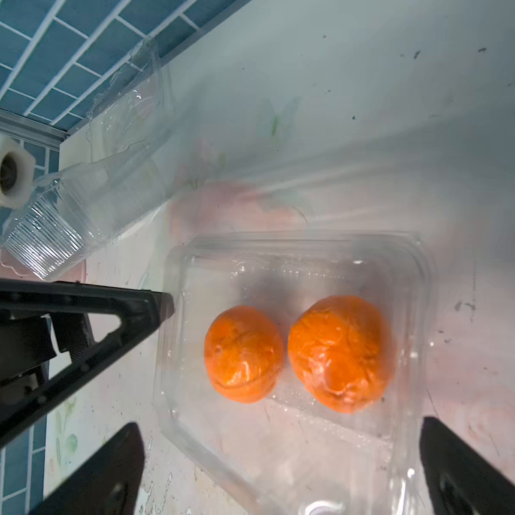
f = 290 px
Is the container seen at [294, 456] located right of the jaws in this frame?
Options: Yes | No
Yes
Could the fingertips reach the orange seen at [242, 342] by traveling at most 20 centimeters in a straight line?
Options: Yes | No
Yes
